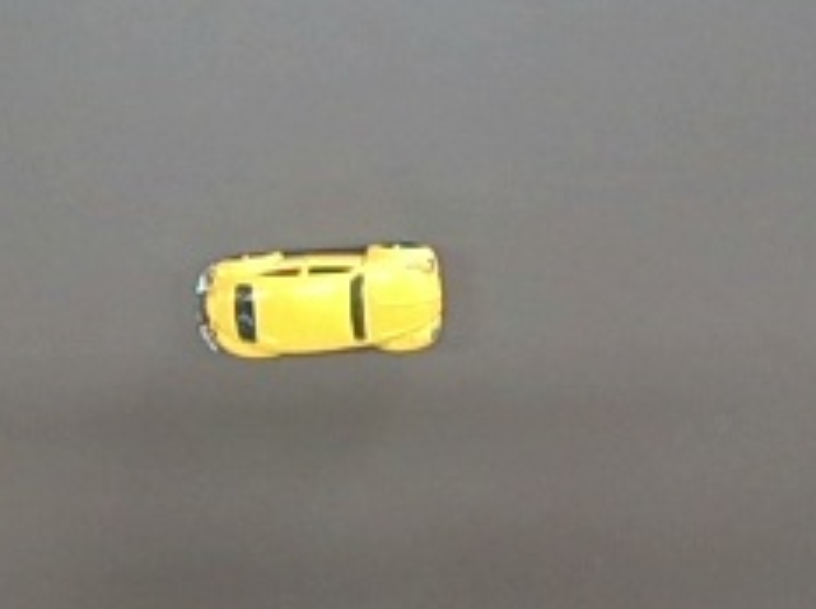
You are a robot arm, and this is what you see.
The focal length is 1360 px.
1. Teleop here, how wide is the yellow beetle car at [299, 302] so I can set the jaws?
4.5 centimetres.
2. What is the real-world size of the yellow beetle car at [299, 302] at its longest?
10.8 centimetres.
